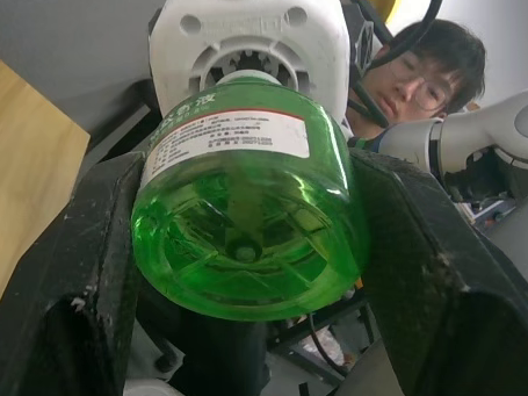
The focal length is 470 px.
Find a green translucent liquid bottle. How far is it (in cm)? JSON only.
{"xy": [248, 231], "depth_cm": 8.0}
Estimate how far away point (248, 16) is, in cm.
12.0
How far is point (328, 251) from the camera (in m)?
0.081
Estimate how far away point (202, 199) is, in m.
0.077
